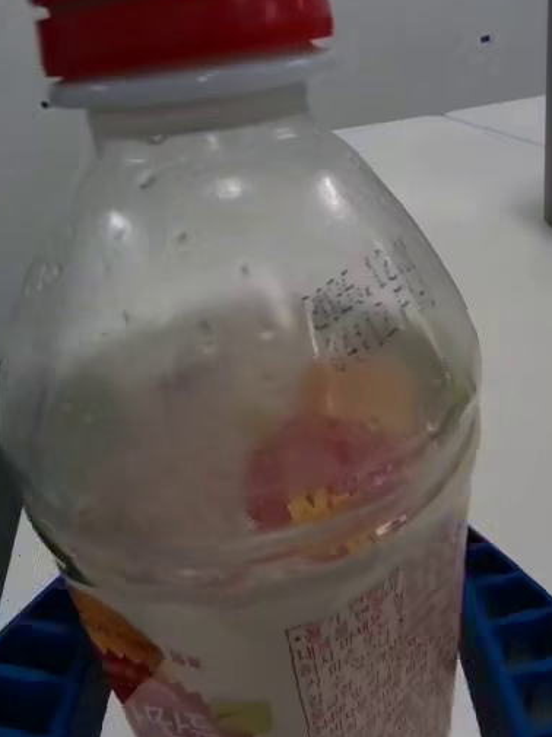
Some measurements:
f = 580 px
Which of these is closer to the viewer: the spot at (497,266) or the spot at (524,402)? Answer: the spot at (524,402)
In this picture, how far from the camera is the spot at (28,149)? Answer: roughly 153.5 cm
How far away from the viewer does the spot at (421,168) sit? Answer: roughly 71.4 cm
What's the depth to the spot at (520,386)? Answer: roughly 31.0 cm
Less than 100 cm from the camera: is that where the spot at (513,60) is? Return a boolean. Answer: false
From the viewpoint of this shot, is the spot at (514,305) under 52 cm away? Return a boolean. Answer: true
